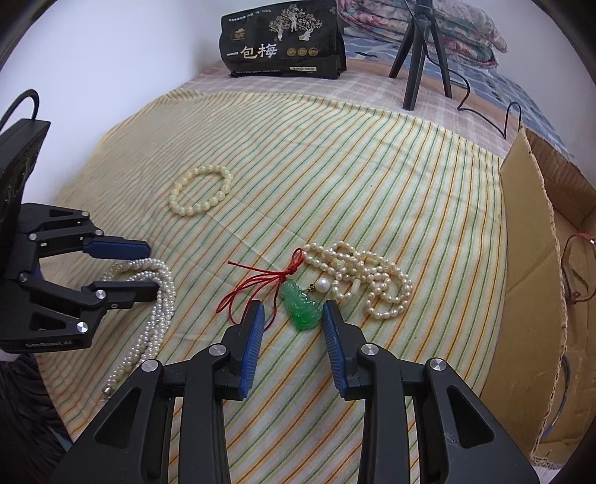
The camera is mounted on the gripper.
Which has more distance from the camera: the point at (303, 125) or the point at (364, 379)?
Checking the point at (364, 379) against the point at (303, 125), the farther from the camera turns out to be the point at (303, 125).
Camera-to-green jade pendant near (302, 306) range (m)?
Relative to the camera, the green jade pendant near (302, 306) sits at a depth of 0.122 m.
How far back from the lens is the point at (119, 105) (m)?
From where the picture was taken, the point at (119, 105) is about 0.299 m away.
What's the depth of the point at (331, 131) in this frame (m)?
The point at (331, 131) has a depth from the camera of 0.203 m.
I'm wondering how far the green jade pendant near (302, 306) is from the point at (417, 80). [m]
The estimated distance from the green jade pendant near (302, 306) to the point at (417, 80) is 0.317 m.
i need the depth for the point at (361, 96)
[m]
The picture puts the point at (361, 96) at a depth of 0.248 m.
